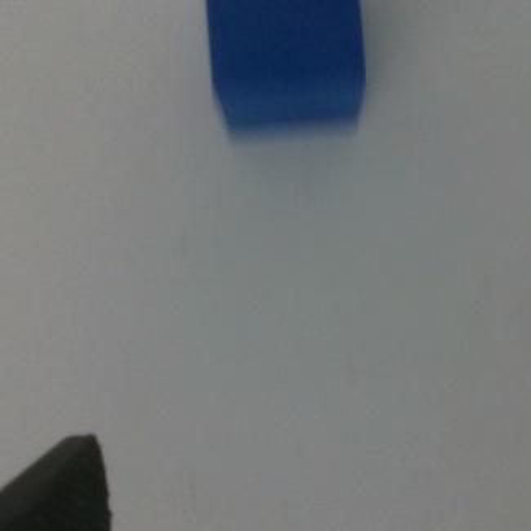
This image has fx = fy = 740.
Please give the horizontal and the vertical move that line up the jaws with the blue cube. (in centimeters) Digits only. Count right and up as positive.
(-1.3, +5.7)
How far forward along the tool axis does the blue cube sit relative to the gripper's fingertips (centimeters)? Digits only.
15.8
